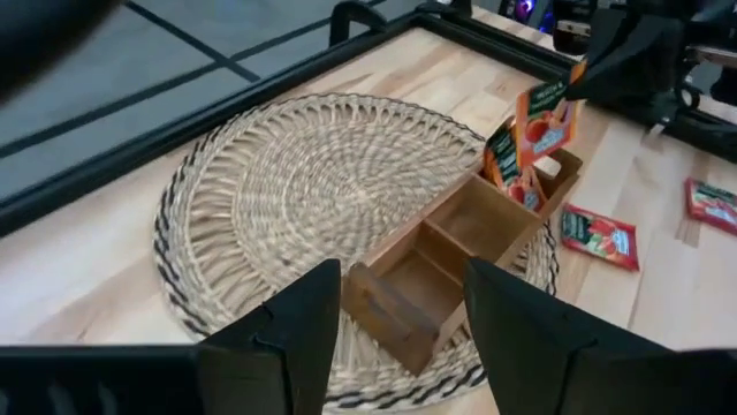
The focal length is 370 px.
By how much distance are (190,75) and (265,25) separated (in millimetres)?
749

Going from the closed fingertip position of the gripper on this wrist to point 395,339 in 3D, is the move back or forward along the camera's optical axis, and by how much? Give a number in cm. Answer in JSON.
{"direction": "forward", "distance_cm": 14.5}

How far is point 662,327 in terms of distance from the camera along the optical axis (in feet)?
1.045

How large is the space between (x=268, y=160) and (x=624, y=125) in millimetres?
496

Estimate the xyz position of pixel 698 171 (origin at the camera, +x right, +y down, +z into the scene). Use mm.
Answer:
(424, -51, 477)

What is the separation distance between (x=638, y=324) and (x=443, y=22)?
1.827 ft

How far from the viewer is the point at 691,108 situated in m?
0.526

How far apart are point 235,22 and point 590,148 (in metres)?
2.526

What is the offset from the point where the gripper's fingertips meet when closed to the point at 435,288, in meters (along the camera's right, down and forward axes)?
(0.043, 0.044, 0.194)

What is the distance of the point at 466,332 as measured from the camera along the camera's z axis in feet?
0.954

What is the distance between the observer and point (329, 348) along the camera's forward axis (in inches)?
3.59

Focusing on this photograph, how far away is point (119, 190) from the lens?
0.342m

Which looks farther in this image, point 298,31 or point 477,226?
point 298,31

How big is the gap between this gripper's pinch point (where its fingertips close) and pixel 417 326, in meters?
0.128

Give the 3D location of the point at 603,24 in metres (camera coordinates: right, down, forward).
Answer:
(0.191, -0.152, 0.302)

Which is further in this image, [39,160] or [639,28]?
[39,160]

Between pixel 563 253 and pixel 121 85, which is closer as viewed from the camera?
pixel 563 253

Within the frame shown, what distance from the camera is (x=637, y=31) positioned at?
27.8 cm

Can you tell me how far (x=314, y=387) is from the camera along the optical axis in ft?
0.257

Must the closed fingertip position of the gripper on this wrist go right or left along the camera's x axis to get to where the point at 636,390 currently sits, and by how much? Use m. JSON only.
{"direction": "right", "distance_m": 0.023}

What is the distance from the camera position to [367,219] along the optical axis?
0.351 metres

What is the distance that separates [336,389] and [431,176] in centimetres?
23.4

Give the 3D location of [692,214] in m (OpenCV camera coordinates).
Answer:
(0.363, 0.004, 0.417)

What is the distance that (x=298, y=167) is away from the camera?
0.386 meters

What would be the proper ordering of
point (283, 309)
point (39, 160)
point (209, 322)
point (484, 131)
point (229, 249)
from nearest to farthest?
point (283, 309) < point (209, 322) < point (229, 249) < point (484, 131) < point (39, 160)

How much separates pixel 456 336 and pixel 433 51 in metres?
0.483

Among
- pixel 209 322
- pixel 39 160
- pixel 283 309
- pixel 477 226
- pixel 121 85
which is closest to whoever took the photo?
pixel 283 309
